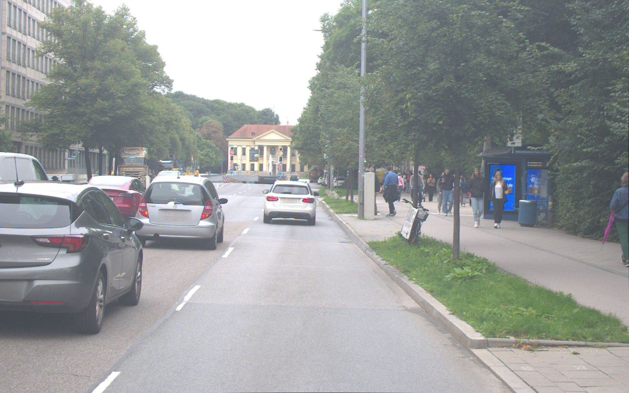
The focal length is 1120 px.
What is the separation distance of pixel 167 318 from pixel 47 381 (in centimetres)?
407

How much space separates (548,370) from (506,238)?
677 inches

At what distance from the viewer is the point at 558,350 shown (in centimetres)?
1041

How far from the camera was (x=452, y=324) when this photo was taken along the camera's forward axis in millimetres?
12341

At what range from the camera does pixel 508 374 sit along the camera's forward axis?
9261 mm

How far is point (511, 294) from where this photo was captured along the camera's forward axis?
14897 mm

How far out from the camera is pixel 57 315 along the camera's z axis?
9701 mm

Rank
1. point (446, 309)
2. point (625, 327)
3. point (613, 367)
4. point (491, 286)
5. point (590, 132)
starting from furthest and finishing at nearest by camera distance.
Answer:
point (590, 132), point (491, 286), point (446, 309), point (625, 327), point (613, 367)

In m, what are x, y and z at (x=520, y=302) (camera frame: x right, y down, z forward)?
(2.64, 1.39, 14.27)

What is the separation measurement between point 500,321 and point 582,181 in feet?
63.2

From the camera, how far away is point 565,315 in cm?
1241

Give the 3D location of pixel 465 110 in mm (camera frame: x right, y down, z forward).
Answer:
(2549, -1351, 18710)

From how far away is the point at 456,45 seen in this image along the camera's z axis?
18151 mm

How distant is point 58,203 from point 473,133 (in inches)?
391

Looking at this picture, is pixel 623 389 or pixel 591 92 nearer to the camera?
pixel 623 389

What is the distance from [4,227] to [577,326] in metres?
5.78

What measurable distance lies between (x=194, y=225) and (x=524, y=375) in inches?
573

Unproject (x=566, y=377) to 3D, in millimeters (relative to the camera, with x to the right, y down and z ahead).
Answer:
(2045, 1480, 9036)

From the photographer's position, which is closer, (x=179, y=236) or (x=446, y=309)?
(x=446, y=309)

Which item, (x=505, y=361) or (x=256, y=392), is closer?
(x=256, y=392)

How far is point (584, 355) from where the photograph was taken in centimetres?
1012

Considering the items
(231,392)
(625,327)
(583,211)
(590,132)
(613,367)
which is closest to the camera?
(231,392)

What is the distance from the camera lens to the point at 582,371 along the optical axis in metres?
9.25
